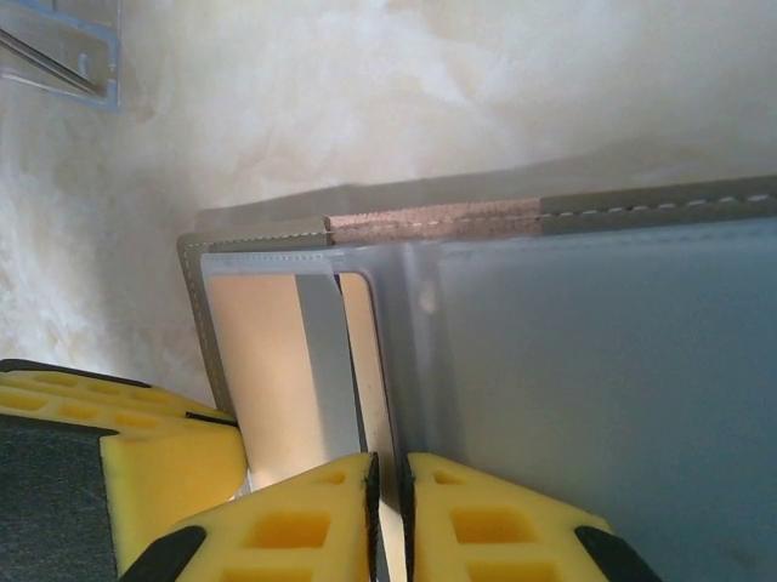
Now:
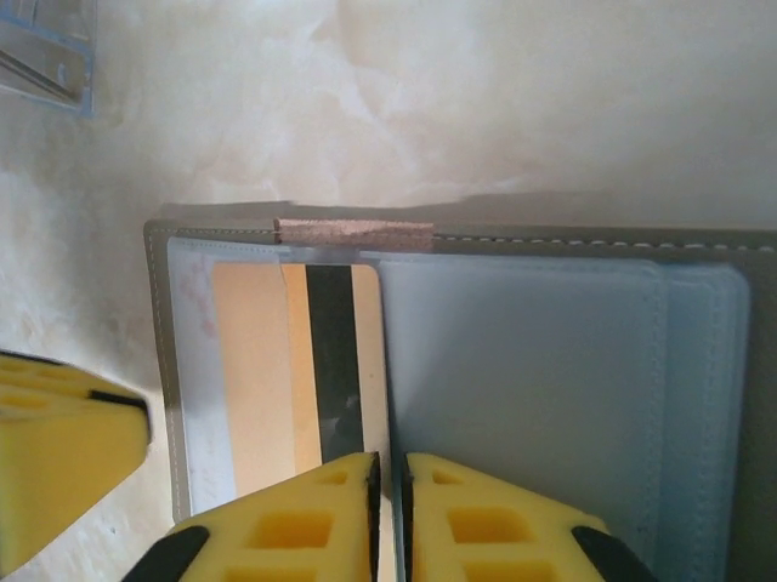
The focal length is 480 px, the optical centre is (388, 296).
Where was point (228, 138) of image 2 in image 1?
[280, 130]
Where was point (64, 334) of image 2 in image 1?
[93, 344]
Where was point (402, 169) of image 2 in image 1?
[504, 160]
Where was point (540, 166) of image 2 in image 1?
[698, 154]
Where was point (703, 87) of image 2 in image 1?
out of view
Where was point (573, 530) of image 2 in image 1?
on the gripper
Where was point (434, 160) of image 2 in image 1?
[547, 149]
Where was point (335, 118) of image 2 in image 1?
[416, 102]
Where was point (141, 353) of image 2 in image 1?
[179, 366]
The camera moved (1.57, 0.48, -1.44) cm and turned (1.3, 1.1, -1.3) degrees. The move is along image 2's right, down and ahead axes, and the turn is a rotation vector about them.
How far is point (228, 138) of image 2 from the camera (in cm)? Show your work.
In image 1: (280, 130)
Lens distortion: small
Corrected for the turn = (280, 130) rotated by (-1.3, -1.1, 1.3) degrees = (275, 139)
Parallax in x = 275 - 228 = 47 px
Pixels from centre = 275 - 388 = -113 px
Depth = (focal length * move right - pixels from centre * move ahead) / parallax = (480 * 1.57 - (-113) * (-1.44)) / 47 = (753.6 - 162.72) / 47 = 590.88 / 47 = 12.6 cm
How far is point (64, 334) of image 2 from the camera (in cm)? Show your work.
In image 1: (93, 344)
Lens distortion: small
Corrected for the turn = (93, 344) rotated by (-1.3, -1.1, 1.3) degrees = (78, 349)
Parallax in y = 349 - 334 = 15 px
Pixels from centre = 349 - 296 = 53 px
Depth = (focal length * move down - pixels from centre * move ahead) / parallax = (480 * 0.48 - 53 * (-1.44)) / 15 = (230.4 - (-76.32)) / 15 = 306.72 / 15 = 20.4 cm
